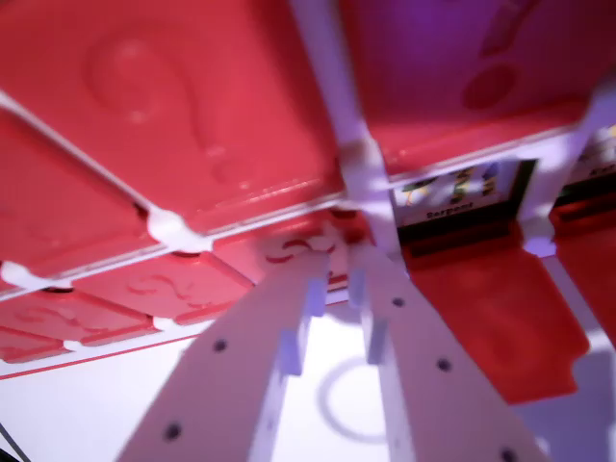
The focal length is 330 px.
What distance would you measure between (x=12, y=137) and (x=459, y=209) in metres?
0.08

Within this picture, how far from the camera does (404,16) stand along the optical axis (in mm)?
31

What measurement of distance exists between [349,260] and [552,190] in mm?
40

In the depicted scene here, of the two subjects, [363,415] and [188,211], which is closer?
[188,211]

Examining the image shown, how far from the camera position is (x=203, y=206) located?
0.05 metres

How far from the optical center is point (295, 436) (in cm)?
12.1

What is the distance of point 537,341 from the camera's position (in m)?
0.06

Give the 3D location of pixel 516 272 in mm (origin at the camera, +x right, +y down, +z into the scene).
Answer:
(42, 11, 69)

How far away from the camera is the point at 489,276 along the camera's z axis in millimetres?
70

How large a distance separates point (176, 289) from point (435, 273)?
0.06 meters

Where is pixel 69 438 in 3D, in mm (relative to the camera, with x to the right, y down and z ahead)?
(-101, 93, 139)

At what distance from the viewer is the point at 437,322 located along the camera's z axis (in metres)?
0.05

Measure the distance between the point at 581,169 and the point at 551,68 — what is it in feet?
0.14

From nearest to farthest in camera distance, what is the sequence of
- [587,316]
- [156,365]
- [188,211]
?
[188,211] < [587,316] < [156,365]

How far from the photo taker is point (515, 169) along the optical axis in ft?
0.21

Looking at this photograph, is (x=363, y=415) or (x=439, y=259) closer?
(x=439, y=259)

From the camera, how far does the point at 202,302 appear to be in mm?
83

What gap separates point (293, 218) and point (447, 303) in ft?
0.12

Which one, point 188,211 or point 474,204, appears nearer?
point 188,211

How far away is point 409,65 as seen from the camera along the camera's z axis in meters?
0.04

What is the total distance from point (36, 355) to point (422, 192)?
0.399 ft

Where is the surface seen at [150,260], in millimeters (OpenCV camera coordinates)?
(-29, 8, 61)

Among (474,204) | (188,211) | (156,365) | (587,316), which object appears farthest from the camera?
(156,365)
